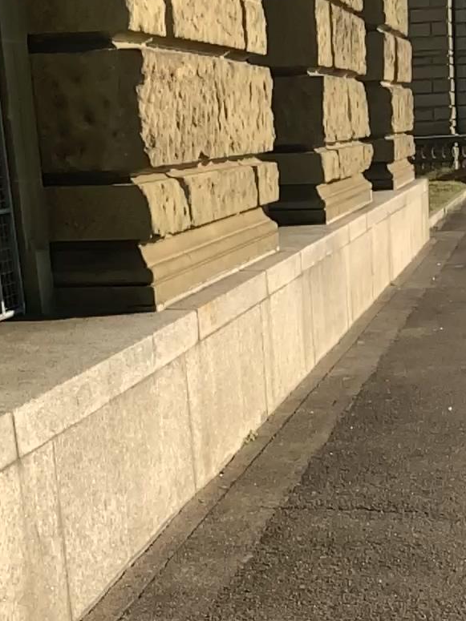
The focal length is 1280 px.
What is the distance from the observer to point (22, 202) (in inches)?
199

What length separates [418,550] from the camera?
4.22 metres

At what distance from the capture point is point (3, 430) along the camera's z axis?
10.7 feet

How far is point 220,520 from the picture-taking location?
4569 mm

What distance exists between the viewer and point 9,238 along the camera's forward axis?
502 centimetres
